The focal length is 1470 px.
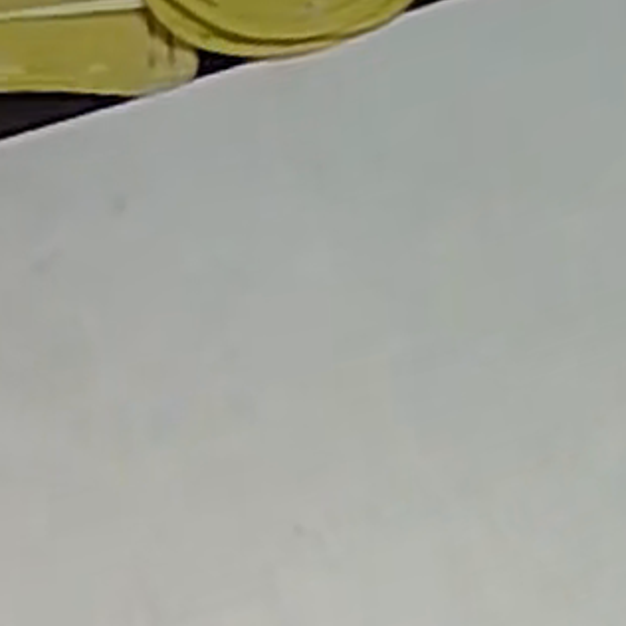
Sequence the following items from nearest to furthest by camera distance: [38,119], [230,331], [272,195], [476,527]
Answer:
1. [476,527]
2. [230,331]
3. [272,195]
4. [38,119]

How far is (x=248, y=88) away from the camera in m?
0.454

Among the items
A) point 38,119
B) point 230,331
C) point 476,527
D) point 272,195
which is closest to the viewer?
point 476,527

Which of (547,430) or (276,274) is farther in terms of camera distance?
(276,274)

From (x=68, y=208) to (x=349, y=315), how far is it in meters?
0.092

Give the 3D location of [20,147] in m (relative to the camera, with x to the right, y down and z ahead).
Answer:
(-0.086, -0.049, 0.442)

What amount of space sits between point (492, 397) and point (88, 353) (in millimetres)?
100

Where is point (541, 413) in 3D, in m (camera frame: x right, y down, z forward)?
(0.055, 0.024, 0.351)

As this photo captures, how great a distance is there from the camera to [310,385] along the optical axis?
13.95 inches

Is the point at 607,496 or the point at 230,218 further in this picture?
the point at 230,218

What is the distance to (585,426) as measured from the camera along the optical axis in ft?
1.128

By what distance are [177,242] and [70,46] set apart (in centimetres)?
11.9

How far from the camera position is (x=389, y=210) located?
16.37 inches

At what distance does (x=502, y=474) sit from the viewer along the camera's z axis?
33.4cm

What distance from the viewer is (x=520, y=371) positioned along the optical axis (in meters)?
0.361

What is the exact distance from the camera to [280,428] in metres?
0.343

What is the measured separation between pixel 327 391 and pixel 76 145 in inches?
5.27

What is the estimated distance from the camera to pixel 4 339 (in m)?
0.377

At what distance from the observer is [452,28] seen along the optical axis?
474 mm

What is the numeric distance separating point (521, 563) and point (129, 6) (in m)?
0.257

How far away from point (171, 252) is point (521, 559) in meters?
0.131

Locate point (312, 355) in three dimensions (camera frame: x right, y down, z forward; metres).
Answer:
(0.000, 0.010, 0.361)
